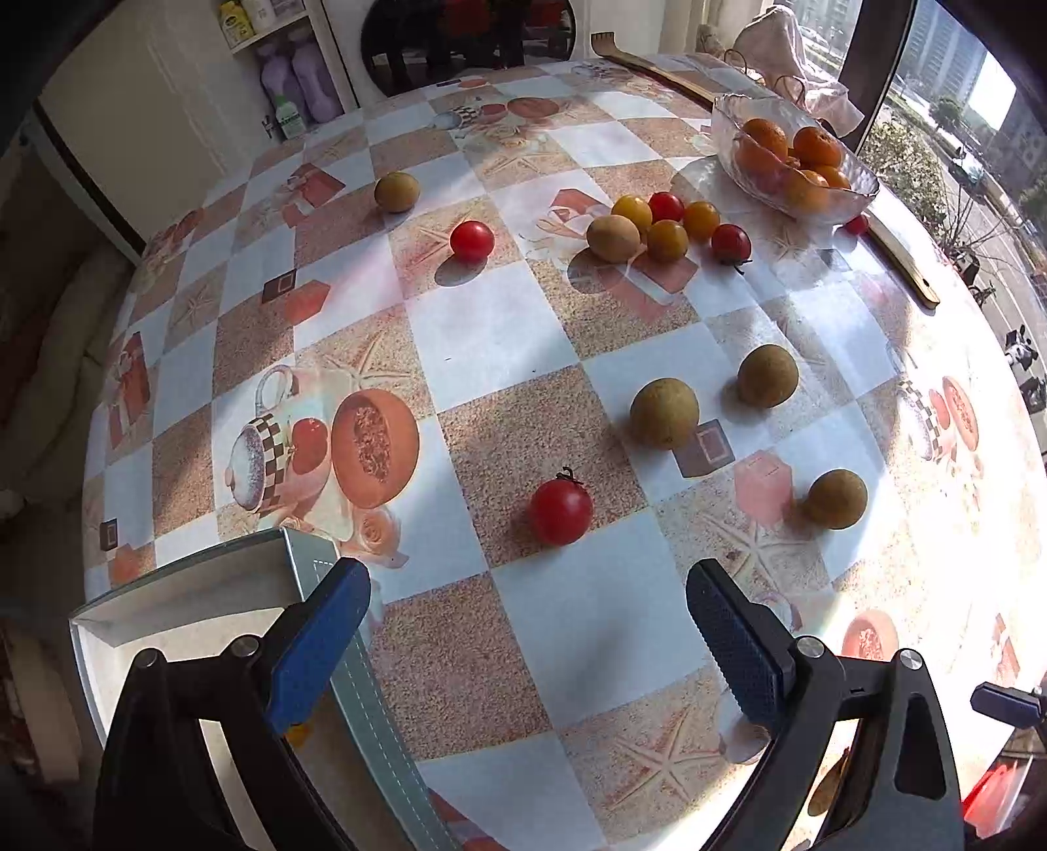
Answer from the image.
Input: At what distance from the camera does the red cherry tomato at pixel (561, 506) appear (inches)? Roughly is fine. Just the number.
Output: 5
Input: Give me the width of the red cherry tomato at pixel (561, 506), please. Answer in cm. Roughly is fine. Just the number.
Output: 2
